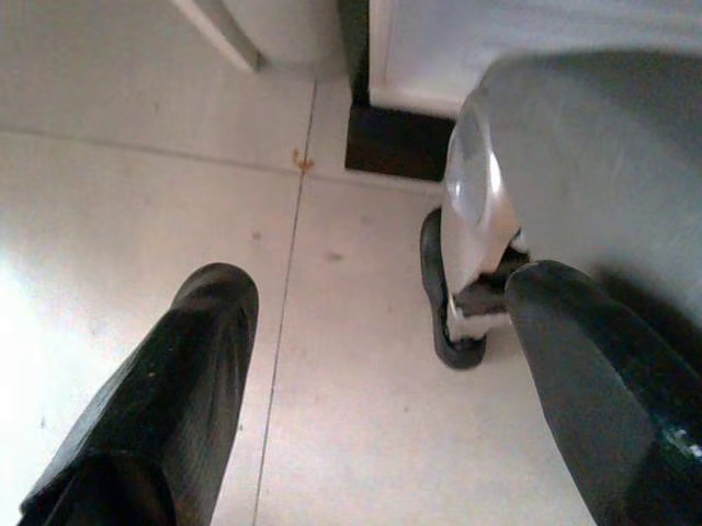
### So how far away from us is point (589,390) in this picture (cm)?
About 6.9 centimetres.

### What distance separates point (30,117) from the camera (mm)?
About 567 millimetres.

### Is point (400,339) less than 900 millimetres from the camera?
Yes.

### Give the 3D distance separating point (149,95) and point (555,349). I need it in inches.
About 23.8 inches.

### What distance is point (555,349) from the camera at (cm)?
About 8.0 centimetres.

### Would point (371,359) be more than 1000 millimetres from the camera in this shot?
No.

